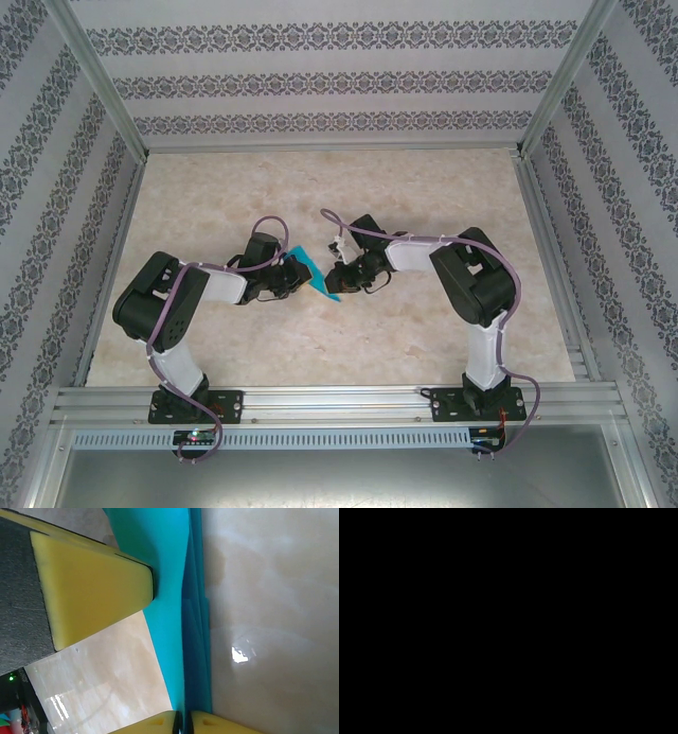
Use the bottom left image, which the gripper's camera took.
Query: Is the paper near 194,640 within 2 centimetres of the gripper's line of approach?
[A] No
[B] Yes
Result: [A] No
